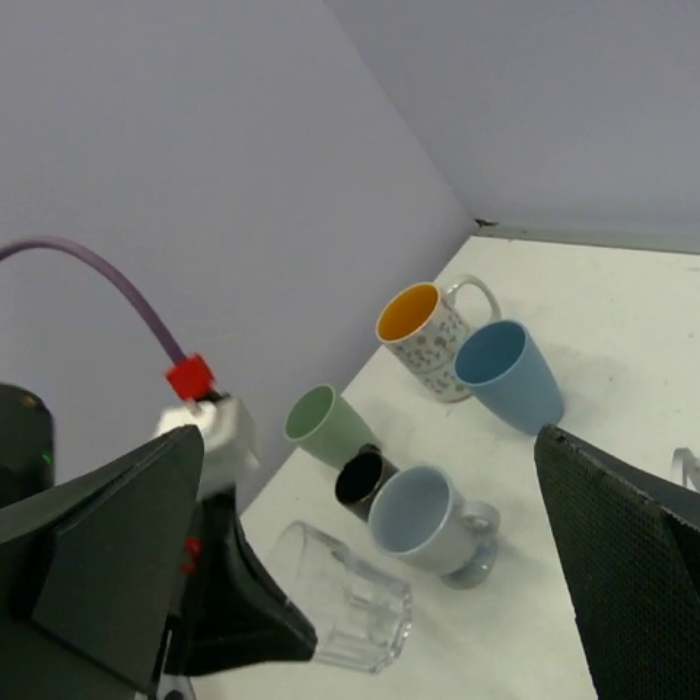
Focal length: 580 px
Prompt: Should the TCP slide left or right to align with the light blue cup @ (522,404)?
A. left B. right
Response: B

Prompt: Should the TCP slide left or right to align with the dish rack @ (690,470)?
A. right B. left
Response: A

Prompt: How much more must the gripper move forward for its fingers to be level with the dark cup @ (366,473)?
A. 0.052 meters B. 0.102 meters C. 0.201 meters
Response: C

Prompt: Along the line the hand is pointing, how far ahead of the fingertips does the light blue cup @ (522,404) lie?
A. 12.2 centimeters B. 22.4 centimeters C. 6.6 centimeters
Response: B

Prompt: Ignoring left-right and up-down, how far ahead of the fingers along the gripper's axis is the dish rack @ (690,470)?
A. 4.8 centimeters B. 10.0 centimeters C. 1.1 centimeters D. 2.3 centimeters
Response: B

